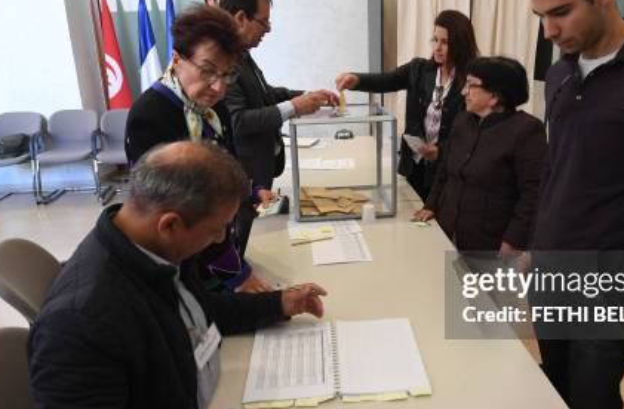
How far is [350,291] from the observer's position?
62.0 inches

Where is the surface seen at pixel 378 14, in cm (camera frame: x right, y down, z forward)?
(58, -164, 479)

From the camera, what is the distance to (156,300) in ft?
3.30

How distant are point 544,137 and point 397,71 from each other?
115cm

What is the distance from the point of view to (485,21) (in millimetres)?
4859

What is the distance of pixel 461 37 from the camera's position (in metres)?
2.42

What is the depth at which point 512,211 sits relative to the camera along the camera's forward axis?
2.01 m

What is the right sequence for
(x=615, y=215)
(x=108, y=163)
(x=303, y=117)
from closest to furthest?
1. (x=615, y=215)
2. (x=303, y=117)
3. (x=108, y=163)

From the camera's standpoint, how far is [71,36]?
518 cm

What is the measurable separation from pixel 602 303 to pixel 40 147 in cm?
502

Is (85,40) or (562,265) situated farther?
(85,40)

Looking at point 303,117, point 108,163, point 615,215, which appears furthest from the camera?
point 108,163

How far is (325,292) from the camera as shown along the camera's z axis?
143 cm

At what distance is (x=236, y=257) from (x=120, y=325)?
2.30 feet

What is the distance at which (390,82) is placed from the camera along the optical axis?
2874 mm

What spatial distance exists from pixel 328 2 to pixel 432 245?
3.93 meters

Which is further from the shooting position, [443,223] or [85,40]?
[85,40]

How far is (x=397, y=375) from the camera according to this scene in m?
1.18

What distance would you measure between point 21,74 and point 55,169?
0.90 m

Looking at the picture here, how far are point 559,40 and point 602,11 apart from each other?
0.11m

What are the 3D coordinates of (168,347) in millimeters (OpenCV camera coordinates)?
(-245, 246, 999)

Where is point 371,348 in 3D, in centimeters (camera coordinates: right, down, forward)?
(14, 33, 129)

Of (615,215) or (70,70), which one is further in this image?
(70,70)
